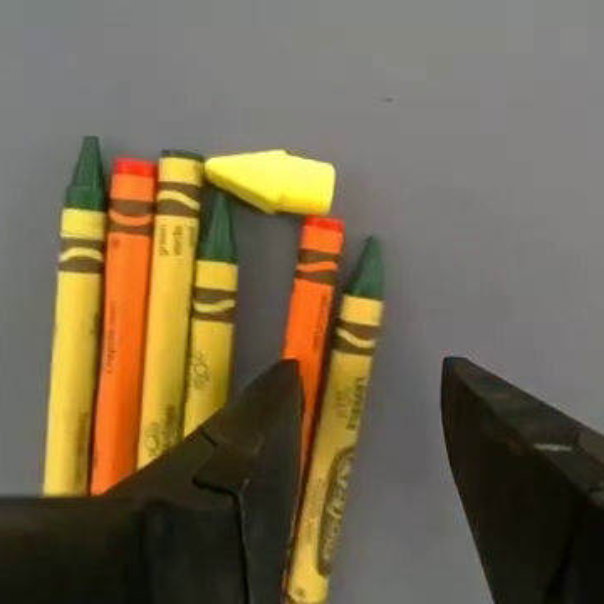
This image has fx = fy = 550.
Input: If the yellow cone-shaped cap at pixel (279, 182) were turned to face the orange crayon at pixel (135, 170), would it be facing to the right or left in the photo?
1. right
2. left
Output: 2
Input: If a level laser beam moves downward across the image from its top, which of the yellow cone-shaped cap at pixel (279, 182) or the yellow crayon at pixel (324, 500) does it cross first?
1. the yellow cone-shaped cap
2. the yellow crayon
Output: 1
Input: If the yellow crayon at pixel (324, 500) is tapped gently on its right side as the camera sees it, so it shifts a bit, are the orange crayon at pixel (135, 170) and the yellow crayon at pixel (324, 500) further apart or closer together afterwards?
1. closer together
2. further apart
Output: 1
